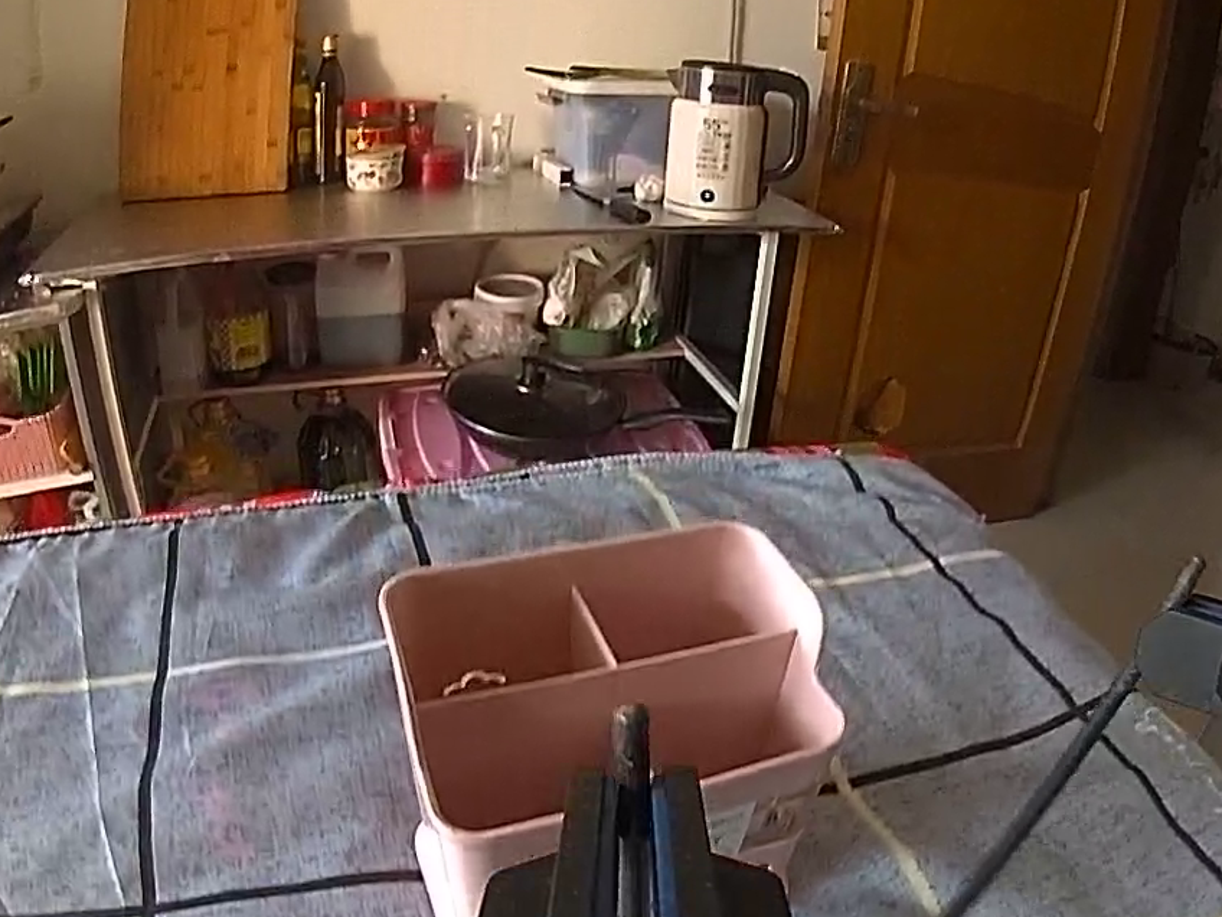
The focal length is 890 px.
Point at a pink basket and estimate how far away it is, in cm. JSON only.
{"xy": [5, 453], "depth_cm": 103.7}
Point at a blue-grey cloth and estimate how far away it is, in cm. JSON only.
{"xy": [117, 798], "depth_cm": 36.2}
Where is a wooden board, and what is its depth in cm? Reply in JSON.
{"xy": [213, 23], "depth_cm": 115.1}
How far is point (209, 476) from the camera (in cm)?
139.2
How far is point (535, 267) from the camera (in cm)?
163.8
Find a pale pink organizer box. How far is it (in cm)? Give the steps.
Location: (518, 655)
Endpoints: (413, 759), (827, 695)
Span in pixels = sqrt((827 - 413)**2 + (759 - 695)**2) = 419 px
Physical span ~ 15.2 cm
Distance = focal length * physical span / span in pixels = 890 * 15.2 / 419 = 32.3 cm
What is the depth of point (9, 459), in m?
1.04
